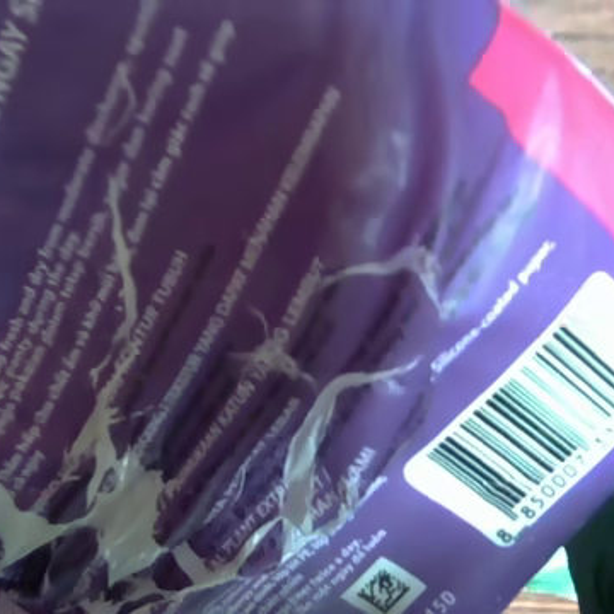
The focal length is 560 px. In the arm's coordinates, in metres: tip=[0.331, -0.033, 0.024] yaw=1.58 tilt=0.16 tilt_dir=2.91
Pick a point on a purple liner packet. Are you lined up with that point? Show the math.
Purple liner packet: at (229, 256)
Where the gripper would land: (261, 505)
Error right in the image ≈ -0.004 m
Error up in the image ≈ 0.049 m
Image right, in the arm's axes = (cos(yaw), sin(yaw)) = (cos(1.58), sin(1.58)) = (-0.009, 1.000)
Image up, in the arm's axes = (-sin(yaw), cos(yaw)) = (-1.000, -0.009)
Move = error right × image right + error up × image up = -0.004 × (-0.009, 1.000) + 0.049 × (-1.000, -0.009) = (-0.049, -0.004) m
Goal = tip + move = (0.331, -0.033) + (-0.049, -0.004) = (0.282, -0.037) m
Distance to move = √((-0.049)² + (-0.004)²) = 0.049 m
Lined up (within 0.02 m)? 0.049 ≥ 0.02, so no
